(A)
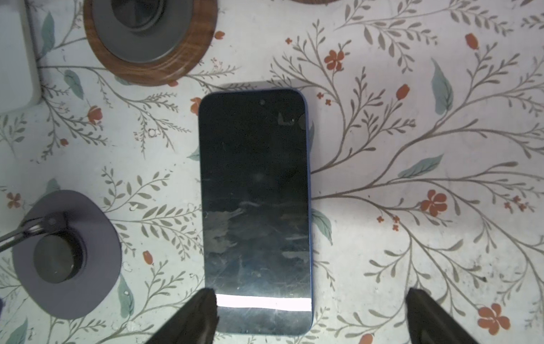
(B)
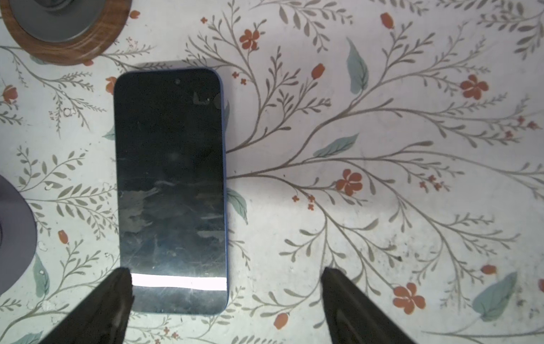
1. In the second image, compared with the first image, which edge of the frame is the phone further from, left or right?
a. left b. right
b.
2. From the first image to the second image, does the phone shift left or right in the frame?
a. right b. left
b.
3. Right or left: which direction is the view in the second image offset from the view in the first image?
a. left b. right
b.
